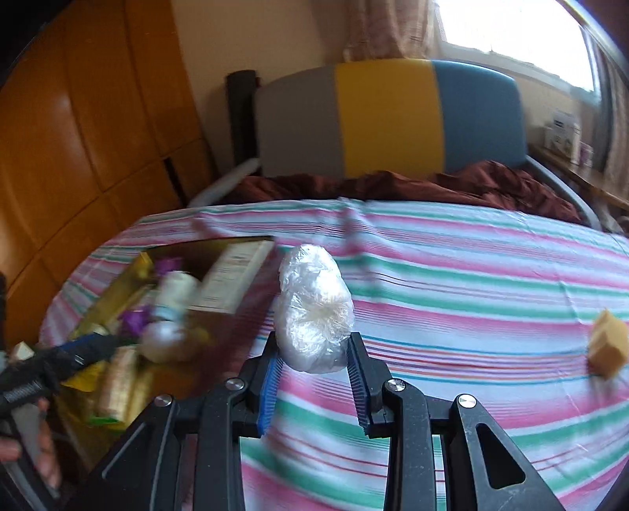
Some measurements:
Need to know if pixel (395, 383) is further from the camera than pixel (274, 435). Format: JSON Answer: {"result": false}
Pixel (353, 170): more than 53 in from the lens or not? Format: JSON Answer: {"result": false}
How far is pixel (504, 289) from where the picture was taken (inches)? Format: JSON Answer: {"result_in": 8.1}
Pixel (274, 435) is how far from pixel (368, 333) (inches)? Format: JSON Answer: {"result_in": 4.5}
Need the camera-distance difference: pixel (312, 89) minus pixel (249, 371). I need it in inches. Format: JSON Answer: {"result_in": 25.3}
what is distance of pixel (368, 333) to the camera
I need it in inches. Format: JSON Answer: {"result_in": 7.9}
